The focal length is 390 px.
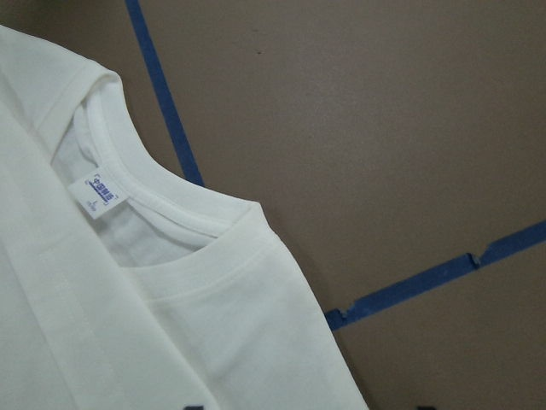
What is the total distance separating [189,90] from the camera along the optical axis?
275 millimetres

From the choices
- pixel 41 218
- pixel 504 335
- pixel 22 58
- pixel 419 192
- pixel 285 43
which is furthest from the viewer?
pixel 22 58

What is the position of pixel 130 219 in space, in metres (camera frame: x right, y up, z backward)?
(-0.088, -0.009, -0.241)

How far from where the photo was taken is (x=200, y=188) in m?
0.243

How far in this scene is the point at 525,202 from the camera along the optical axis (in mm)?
220

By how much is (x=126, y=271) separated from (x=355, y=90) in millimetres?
182

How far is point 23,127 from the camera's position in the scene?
278mm

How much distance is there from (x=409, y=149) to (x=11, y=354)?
255 mm

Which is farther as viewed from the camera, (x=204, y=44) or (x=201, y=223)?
(x=204, y=44)

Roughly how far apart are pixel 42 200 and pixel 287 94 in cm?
17.4

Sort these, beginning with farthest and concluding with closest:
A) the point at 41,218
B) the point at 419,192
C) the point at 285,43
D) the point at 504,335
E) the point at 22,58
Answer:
the point at 22,58
the point at 285,43
the point at 41,218
the point at 419,192
the point at 504,335

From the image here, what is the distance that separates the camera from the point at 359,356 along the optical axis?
199mm

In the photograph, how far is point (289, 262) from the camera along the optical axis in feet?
0.714

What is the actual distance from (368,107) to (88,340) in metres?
0.215

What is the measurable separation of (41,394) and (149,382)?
59 millimetres

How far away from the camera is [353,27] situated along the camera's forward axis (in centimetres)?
27.9

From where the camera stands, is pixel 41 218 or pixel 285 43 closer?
pixel 41 218

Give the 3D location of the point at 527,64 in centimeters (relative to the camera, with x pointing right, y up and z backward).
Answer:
(16.3, 9.0, -25.3)

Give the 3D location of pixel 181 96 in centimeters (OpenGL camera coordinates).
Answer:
(-6.4, 7.5, -27.4)

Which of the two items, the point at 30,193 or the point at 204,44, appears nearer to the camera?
the point at 30,193

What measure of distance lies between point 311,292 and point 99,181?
15.2cm

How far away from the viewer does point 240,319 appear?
21.0 centimetres

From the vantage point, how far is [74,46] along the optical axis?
0.302 meters
